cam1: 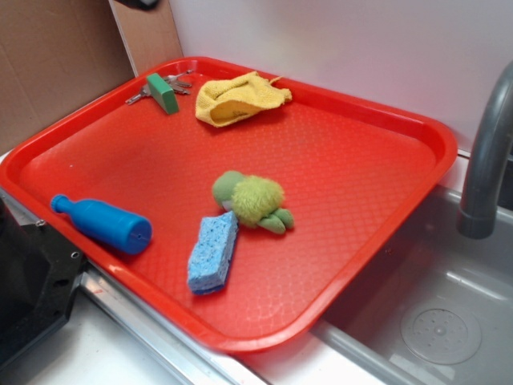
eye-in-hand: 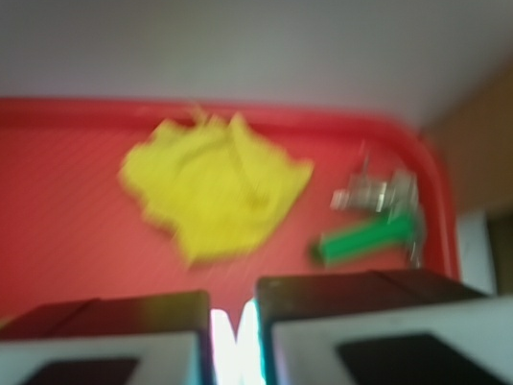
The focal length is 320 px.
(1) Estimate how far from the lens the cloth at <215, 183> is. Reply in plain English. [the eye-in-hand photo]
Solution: The cloth at <215, 183> is at a depth of 9.6 inches.
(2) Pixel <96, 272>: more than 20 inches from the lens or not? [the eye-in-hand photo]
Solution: No.
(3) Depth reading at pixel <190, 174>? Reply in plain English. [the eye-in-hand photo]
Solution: The camera is separated from pixel <190, 174> by 9.6 inches.
